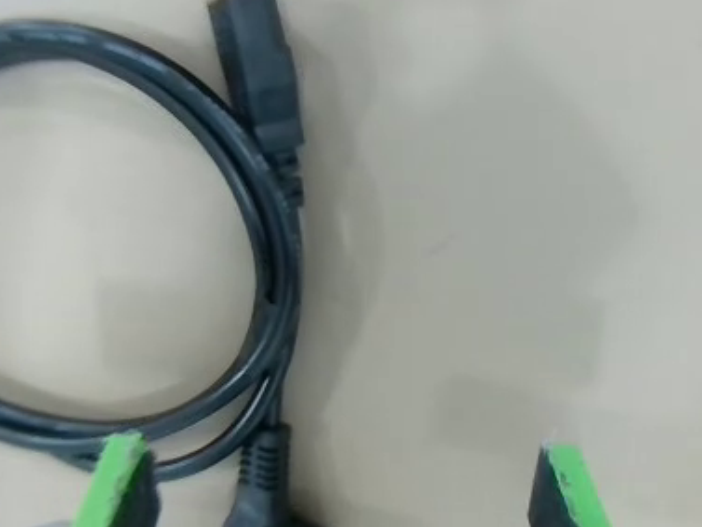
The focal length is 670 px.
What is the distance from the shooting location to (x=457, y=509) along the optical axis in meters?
0.21

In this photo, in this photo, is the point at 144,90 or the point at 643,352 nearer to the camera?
the point at 144,90

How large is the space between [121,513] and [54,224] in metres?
0.12

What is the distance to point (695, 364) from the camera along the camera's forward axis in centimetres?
20.2

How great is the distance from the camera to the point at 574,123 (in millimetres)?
187

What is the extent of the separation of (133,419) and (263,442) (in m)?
0.04

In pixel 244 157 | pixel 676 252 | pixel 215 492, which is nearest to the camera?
pixel 244 157

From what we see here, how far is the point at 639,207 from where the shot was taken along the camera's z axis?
19.1 centimetres

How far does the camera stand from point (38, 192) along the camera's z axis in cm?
19.7

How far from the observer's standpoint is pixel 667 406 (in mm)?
205

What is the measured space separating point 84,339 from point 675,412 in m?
0.20

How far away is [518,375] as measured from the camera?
0.20 m

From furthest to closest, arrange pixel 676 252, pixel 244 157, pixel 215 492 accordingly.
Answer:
1. pixel 215 492
2. pixel 676 252
3. pixel 244 157

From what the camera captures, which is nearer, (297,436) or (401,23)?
(401,23)

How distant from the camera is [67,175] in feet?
0.64

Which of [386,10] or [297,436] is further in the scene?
[297,436]

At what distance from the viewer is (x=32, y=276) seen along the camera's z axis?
0.20m

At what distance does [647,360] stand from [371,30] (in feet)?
0.44

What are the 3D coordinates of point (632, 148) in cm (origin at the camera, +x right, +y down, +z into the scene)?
(8.3, -3.5, 18.8)

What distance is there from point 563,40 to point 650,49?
28 millimetres

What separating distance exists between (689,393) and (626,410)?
0.077ft

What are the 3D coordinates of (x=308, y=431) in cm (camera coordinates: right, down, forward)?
(-1.4, 5.3, 21.0)

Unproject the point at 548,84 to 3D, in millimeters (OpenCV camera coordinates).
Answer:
(56, -52, 185)
